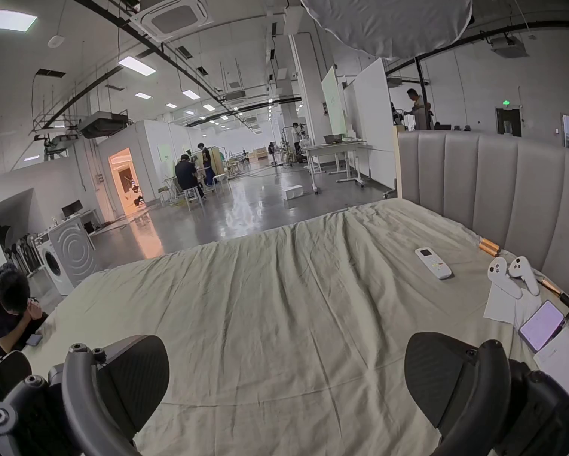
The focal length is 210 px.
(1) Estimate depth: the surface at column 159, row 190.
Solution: About 545.2 centimeters.
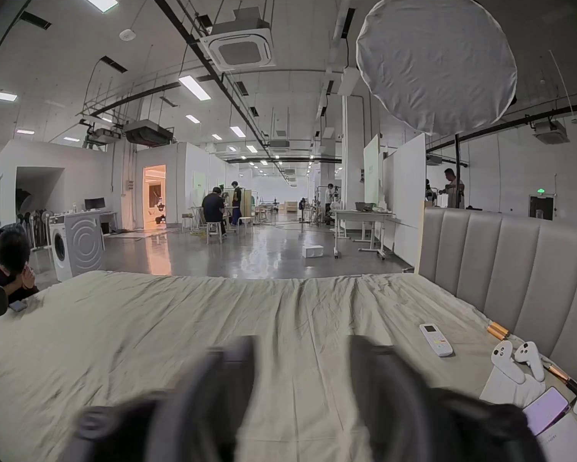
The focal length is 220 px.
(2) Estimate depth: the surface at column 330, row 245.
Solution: About 429.0 centimeters.
